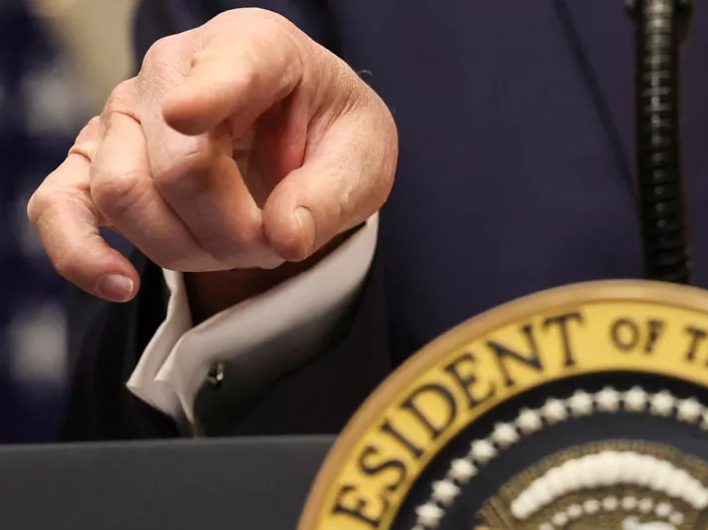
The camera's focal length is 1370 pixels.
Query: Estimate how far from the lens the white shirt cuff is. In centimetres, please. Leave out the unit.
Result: 46.6
